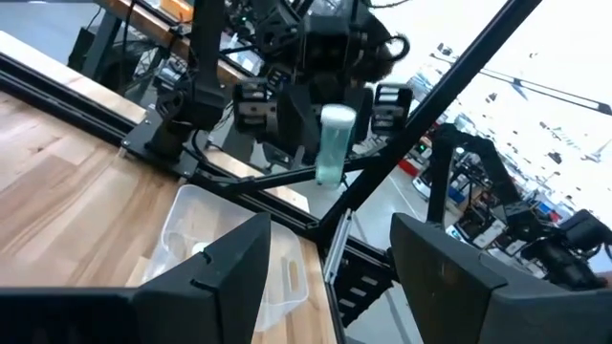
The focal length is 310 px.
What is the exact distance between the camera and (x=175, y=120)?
20.06 inches

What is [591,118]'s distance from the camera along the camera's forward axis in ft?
12.348

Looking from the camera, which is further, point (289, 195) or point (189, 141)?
point (289, 195)

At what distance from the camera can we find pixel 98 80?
4.869 feet

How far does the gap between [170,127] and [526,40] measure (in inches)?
204.59

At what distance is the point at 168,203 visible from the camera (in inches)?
19.17

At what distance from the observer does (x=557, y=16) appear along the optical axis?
12.600ft

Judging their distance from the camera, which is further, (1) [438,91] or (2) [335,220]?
(2) [335,220]

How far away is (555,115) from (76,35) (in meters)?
5.437

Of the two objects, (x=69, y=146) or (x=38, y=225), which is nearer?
(x=38, y=225)

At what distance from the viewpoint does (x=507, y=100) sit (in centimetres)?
443.4

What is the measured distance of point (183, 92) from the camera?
0.488m

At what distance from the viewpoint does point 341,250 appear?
617 millimetres

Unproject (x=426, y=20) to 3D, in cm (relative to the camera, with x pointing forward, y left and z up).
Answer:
(404.7, -156.6, 202.9)

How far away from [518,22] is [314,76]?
0.412 meters

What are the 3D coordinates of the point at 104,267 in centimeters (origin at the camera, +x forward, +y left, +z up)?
(34.3, 22.7, -10.4)

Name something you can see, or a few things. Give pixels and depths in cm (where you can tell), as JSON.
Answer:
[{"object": "held bottle", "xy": [332, 142]}, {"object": "bin", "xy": [199, 218], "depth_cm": 49.5}]

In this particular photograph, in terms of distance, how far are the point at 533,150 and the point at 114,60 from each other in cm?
494.7
